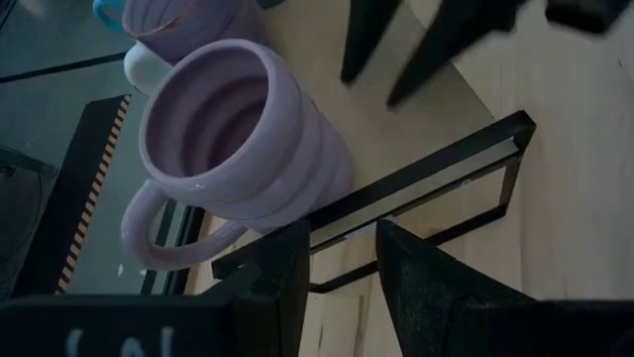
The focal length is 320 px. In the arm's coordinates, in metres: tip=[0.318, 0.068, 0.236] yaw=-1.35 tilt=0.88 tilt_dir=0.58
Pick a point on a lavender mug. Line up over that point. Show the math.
Lavender mug: at (245, 155)
Spot straight below the gripper: (429, 302)
Offset right in the picture ≈ -0.041 m
Offset up in the picture ≈ 0.037 m
Picture right, in the arm's axes = (cos(yaw), sin(yaw)) = (cos(-1.35), sin(-1.35)) = (0.219, -0.976)
Picture up, in the arm's axes = (-sin(yaw), cos(yaw)) = (0.976, 0.219)
Move = offset right * picture right + offset up * picture up = -0.041 * (0.219, -0.976) + 0.037 * (0.976, 0.219) = (0.027, 0.048) m
Target = tip + move = (0.318, 0.068) + (0.027, 0.048) = (0.345, 0.116) m
Distance to move = sqrt(0.027^2 + 0.048^2) = 0.055 m
Lined up before the move (within 0.02 m)? 0.055 >= 0.02, so no
